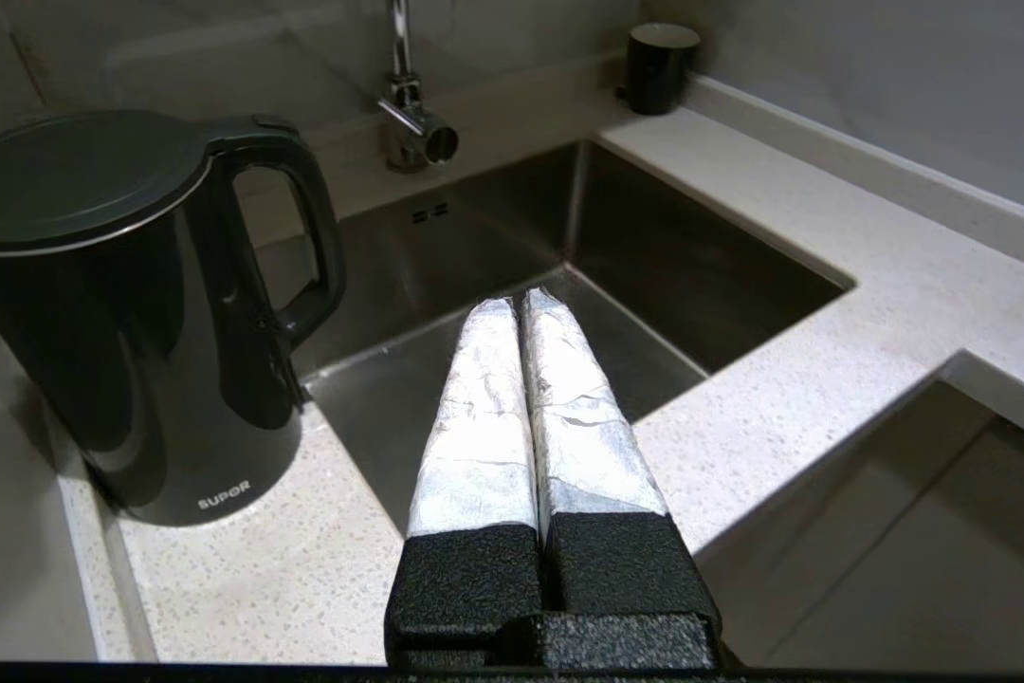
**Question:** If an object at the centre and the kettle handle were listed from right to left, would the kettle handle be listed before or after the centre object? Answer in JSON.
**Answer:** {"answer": "after"}

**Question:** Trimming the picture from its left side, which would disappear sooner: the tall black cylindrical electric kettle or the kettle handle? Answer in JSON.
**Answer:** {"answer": "the tall black cylindrical electric kettle"}

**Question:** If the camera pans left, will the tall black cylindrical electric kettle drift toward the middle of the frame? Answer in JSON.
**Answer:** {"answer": "yes"}

